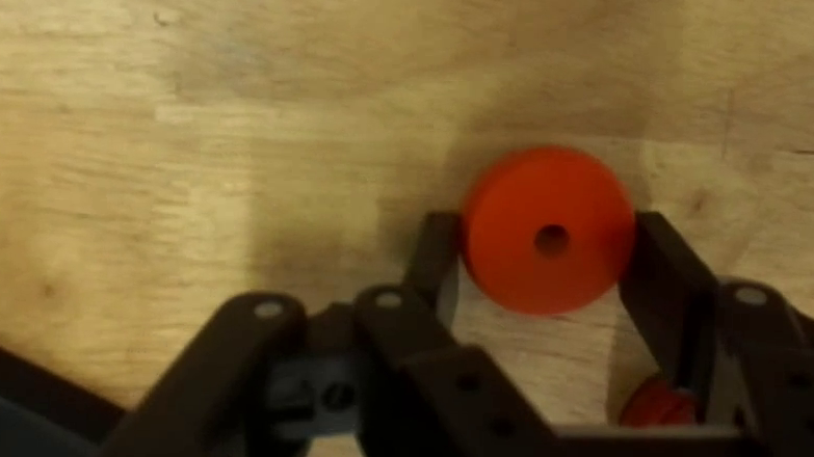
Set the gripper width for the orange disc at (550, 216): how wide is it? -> 35mm
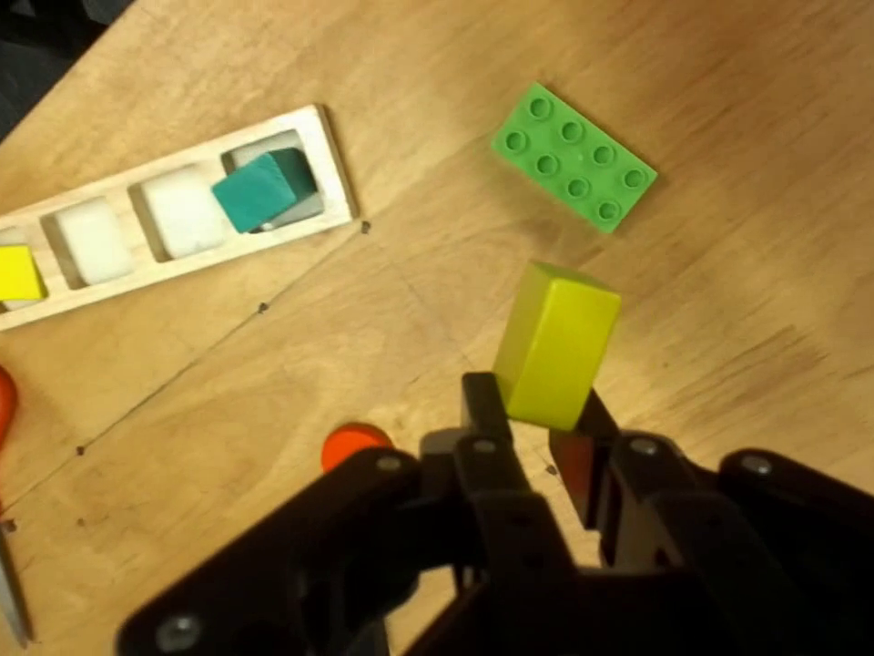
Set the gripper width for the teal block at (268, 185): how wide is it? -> 24mm
